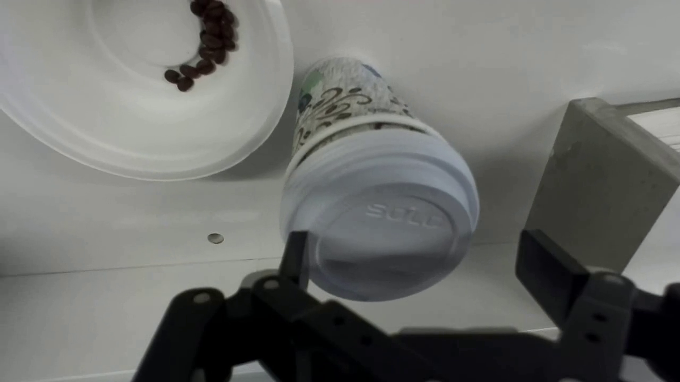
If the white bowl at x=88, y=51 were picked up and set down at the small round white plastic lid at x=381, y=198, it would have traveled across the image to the right.
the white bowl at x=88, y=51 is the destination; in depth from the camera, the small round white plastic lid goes farther
